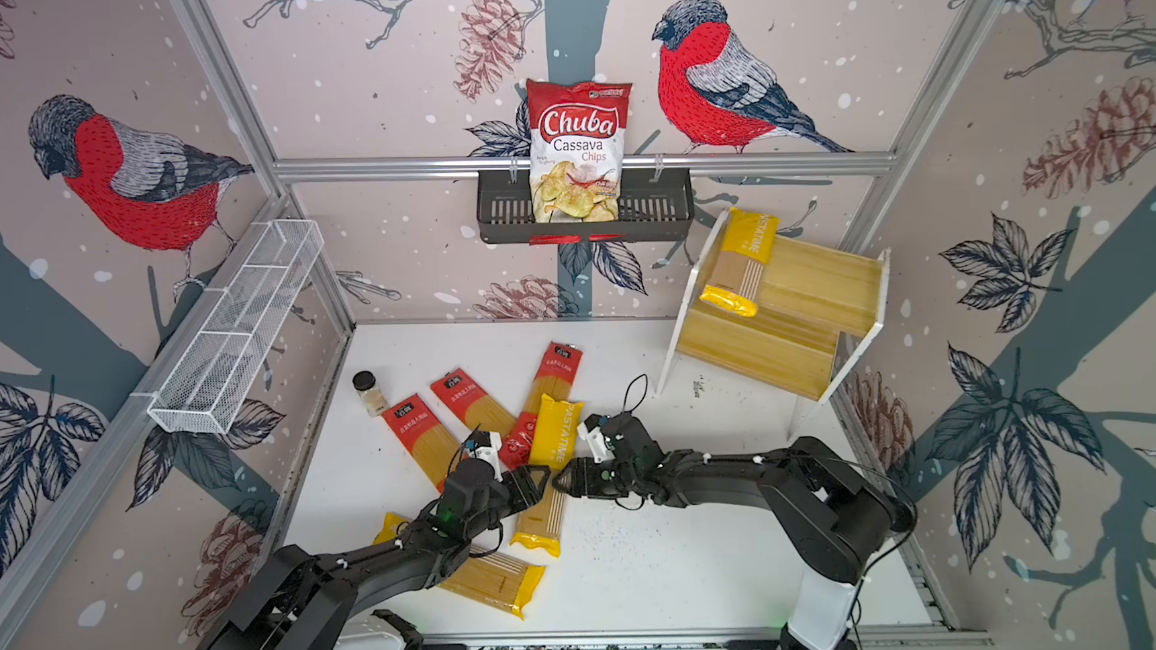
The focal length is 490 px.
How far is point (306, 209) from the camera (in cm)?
103.2
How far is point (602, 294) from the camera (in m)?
1.227
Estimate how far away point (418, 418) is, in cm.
102.4
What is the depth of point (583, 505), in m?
0.923
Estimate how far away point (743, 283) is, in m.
0.792
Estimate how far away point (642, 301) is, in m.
1.245
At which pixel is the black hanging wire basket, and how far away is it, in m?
(656, 205), 0.962 m
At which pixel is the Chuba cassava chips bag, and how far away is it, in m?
(575, 163), 0.878 m
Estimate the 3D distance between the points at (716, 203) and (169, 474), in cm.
109.5
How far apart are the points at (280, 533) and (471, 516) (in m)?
0.500
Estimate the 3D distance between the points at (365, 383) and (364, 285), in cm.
31.7
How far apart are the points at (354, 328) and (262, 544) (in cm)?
54.3
